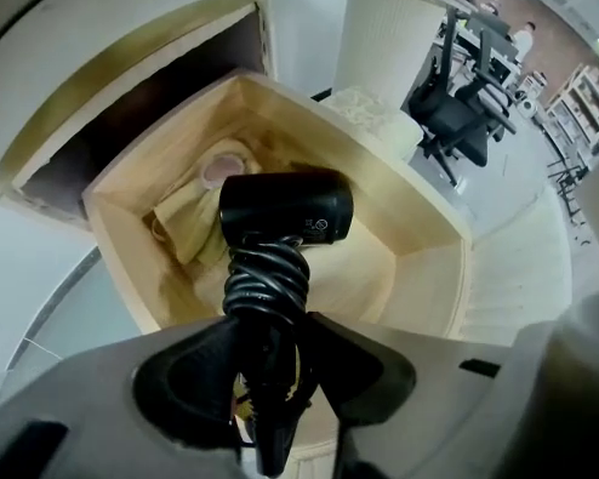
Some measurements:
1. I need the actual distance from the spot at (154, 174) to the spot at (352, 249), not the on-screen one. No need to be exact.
10 inches
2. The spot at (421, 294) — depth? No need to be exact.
6 inches
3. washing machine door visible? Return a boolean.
false
